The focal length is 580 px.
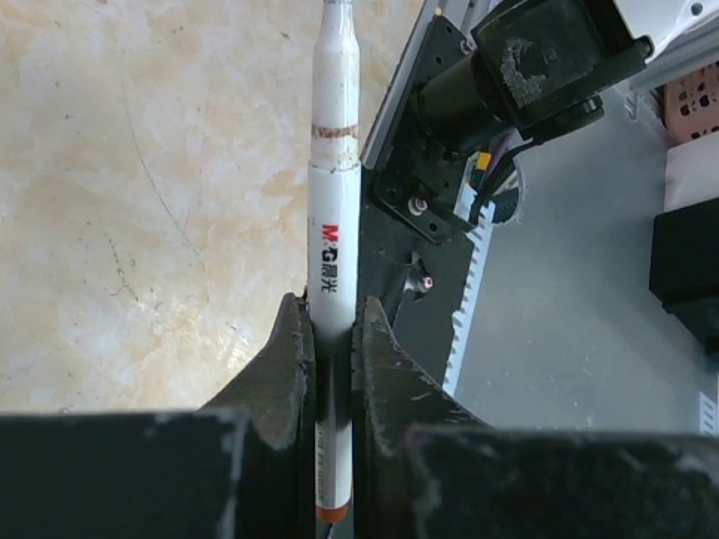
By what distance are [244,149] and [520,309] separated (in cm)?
25.4

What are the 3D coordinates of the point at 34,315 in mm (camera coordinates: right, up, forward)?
(-142, -20, 247)

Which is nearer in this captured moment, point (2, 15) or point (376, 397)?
point (376, 397)

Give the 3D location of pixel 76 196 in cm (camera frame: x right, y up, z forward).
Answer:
(-13.5, 3.5, 26.8)

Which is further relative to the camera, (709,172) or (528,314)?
(709,172)

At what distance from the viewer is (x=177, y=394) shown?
281mm

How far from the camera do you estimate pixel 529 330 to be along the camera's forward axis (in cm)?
46.5

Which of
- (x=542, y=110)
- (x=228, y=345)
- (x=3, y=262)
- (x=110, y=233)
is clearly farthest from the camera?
(x=542, y=110)

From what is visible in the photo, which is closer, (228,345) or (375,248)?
(228,345)

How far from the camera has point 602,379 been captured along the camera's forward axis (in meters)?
0.52

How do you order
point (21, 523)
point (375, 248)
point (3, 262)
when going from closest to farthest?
point (21, 523)
point (3, 262)
point (375, 248)

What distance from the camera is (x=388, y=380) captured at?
0.301 feet

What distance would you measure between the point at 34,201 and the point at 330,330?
0.668 feet

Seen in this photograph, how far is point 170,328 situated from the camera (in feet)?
0.94

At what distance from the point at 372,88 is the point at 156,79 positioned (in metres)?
0.16

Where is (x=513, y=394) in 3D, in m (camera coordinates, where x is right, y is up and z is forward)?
(0.112, -0.091, 0.435)

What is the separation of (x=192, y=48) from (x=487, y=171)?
0.25 meters

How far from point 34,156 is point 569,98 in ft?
0.94

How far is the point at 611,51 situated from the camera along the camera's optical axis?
1.082 feet

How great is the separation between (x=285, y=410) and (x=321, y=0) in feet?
1.27

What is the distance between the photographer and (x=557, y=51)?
32.9 cm

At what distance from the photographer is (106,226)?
0.900 ft

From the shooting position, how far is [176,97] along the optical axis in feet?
1.03
